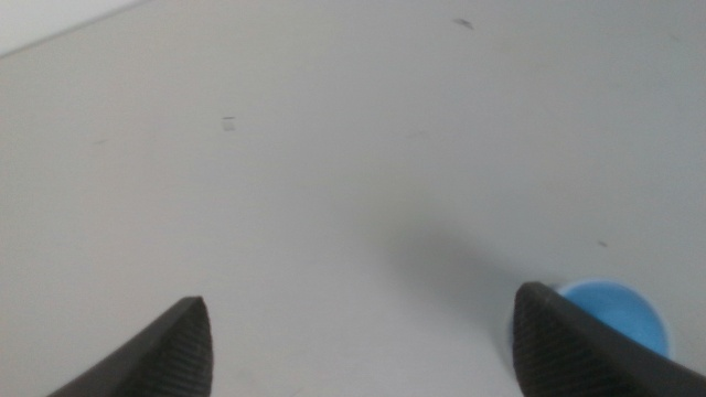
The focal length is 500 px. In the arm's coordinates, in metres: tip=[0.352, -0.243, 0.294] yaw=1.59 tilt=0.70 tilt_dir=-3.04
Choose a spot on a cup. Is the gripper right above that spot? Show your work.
Cup: at (620, 315)
Where the gripper would land: (392, 348)
Gap right in the picture ≈ 0.166 m
Gap up in the picture ≈ 0.017 m
Picture right, in the arm's axes = (cos(yaw), sin(yaw)) = (cos(1.59), sin(1.59)) = (-0.019, 1.000)
Picture up, in the arm's axes = (-sin(yaw), cos(yaw)) = (-1.000, -0.019)
Move = gap right × picture right + gap up × picture up = 0.166 × (-0.019, 1.000) + 0.017 × (-1.000, -0.019) = (-0.020, 0.166) m
New position = tip + move = (0.352, -0.243) + (-0.020, 0.166) = (0.332, -0.077) m
Distance to move = √((-0.020)² + 0.166²) = 0.167 m
Lined up (within 0.02 m)? 0.167 ≥ 0.02, so no
